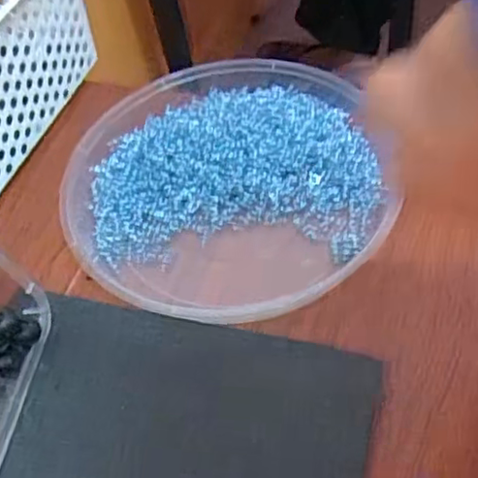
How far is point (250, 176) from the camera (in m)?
0.423
